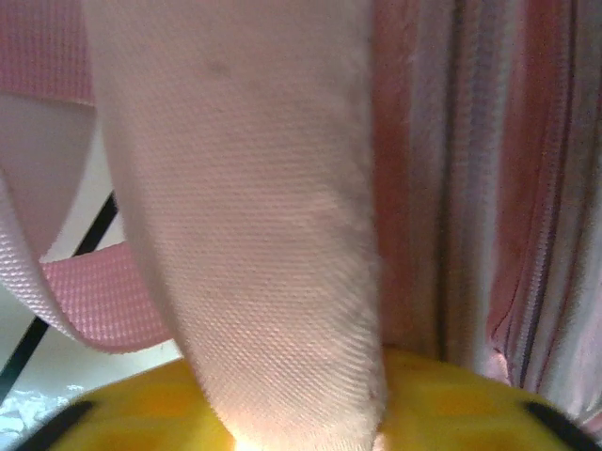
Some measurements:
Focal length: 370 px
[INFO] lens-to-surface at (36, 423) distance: 9.4 cm
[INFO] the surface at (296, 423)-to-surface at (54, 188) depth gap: 2.1 cm
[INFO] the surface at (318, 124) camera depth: 5.2 cm
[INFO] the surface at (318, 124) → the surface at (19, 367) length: 9.4 cm
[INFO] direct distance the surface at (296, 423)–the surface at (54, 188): 7.6 cm
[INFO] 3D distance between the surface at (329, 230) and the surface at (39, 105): 7.4 cm
